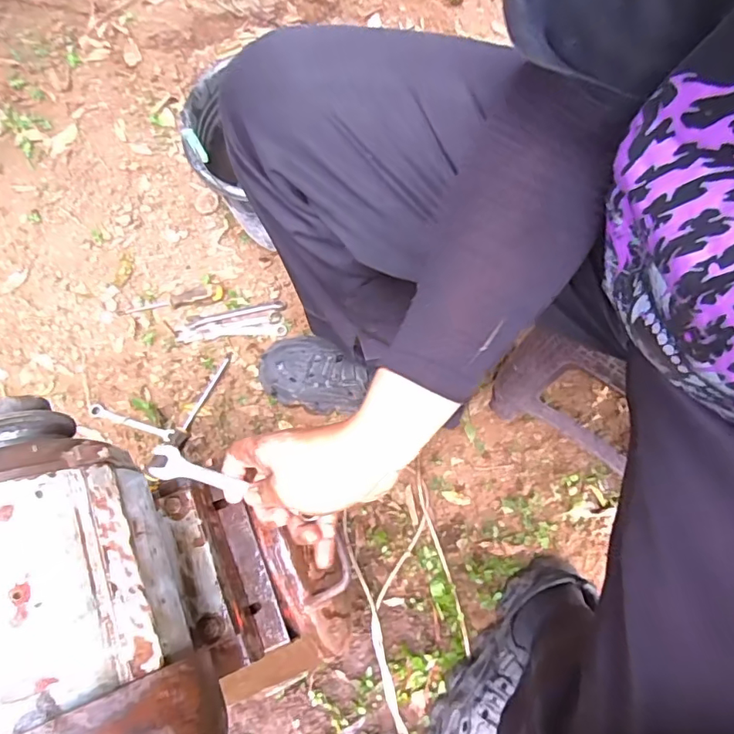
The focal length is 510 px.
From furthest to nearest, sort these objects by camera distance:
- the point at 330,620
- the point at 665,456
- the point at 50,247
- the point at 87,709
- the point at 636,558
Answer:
the point at 50,247
the point at 330,620
the point at 665,456
the point at 636,558
the point at 87,709

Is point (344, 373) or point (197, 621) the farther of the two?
point (344, 373)

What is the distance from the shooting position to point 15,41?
42.37 inches

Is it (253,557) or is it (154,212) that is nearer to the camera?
(253,557)

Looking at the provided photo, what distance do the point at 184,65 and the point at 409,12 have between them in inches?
18.47

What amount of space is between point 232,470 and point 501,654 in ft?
1.392

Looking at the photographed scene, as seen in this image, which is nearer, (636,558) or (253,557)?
(636,558)

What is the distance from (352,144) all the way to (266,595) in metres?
0.386

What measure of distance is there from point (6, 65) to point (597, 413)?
4.291 ft

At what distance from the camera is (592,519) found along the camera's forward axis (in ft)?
2.389

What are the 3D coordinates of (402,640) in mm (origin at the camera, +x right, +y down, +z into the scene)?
(48, 373, 679)

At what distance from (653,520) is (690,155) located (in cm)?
22.2

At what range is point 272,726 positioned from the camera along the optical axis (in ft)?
2.111

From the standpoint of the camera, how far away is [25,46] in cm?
106.7

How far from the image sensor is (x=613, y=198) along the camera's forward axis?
1.009ft

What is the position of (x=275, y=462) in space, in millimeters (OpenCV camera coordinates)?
(-65, 68, 356)

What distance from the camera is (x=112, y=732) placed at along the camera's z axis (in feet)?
0.780

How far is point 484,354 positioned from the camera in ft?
1.135

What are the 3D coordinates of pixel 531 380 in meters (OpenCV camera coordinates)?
(0.216, 0.018, 0.678)

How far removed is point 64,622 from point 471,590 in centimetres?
57.0

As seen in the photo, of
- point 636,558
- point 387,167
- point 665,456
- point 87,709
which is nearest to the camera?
point 87,709

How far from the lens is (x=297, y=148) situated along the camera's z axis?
0.421 m

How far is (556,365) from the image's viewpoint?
0.612 m
